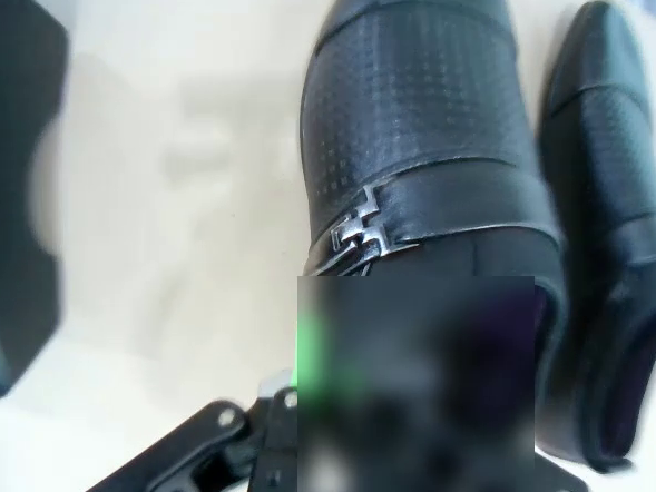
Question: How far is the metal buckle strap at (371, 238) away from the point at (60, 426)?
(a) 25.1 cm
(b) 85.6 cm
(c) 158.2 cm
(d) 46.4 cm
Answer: (a)

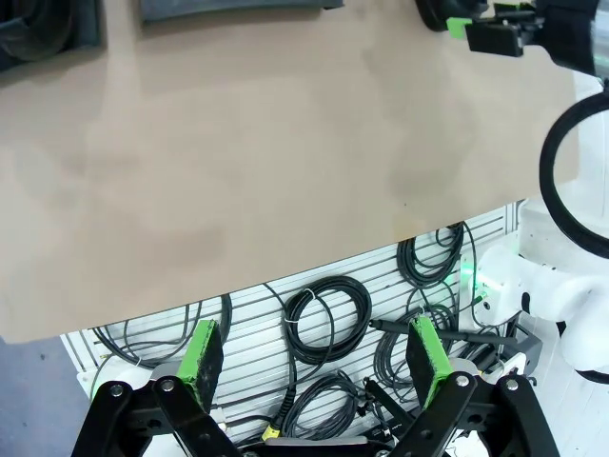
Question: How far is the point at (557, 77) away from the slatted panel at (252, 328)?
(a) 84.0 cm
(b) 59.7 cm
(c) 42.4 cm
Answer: (a)

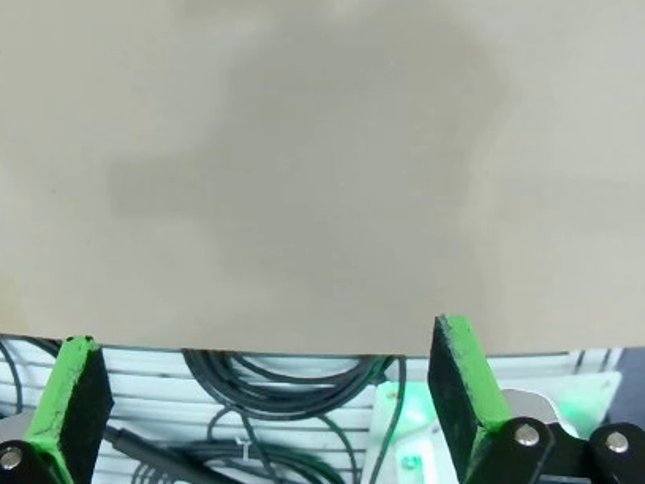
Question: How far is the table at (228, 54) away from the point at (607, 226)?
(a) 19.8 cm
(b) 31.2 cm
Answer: (a)

